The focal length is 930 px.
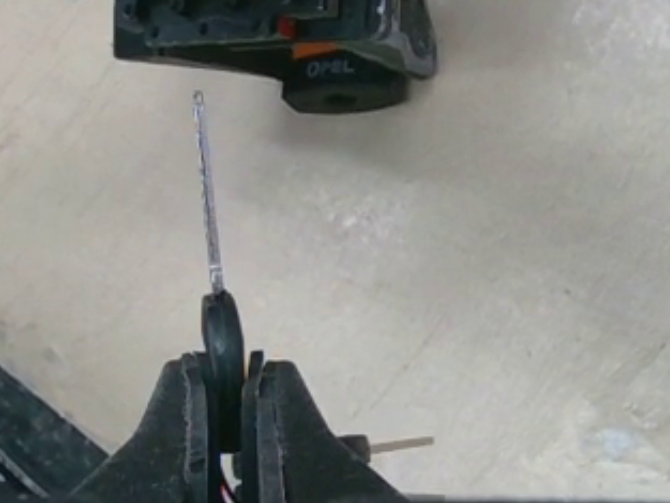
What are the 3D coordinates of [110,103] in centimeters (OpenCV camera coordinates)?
(-10.6, -6.9, 42.6)

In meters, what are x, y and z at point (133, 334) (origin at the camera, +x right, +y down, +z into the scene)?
(-0.086, 0.035, 0.392)

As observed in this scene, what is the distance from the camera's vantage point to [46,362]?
1.350 feet

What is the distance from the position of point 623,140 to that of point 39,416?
10.53 inches

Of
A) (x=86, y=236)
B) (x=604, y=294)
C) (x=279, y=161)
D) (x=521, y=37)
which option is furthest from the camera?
(x=86, y=236)

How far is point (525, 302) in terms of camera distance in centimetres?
32.1

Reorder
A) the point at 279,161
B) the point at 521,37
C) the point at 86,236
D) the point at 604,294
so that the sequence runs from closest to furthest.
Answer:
the point at 604,294
the point at 521,37
the point at 279,161
the point at 86,236

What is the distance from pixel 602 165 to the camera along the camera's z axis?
12.57 inches

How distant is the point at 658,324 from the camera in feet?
0.989

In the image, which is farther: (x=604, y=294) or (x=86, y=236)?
(x=86, y=236)

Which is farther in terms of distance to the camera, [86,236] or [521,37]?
[86,236]

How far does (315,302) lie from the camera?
1.170ft

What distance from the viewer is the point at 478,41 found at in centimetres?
34.9

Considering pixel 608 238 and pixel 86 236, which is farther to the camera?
pixel 86 236

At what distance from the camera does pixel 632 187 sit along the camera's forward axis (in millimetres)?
314

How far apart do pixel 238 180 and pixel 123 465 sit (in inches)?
11.61

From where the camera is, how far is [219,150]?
0.392m

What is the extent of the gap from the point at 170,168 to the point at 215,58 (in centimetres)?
8.5

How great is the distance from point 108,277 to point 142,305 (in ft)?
0.080

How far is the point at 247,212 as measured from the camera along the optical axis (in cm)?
37.9

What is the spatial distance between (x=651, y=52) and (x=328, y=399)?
165mm

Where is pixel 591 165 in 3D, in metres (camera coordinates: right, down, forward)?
(0.085, -0.029, 0.321)

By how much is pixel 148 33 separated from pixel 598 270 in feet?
0.546
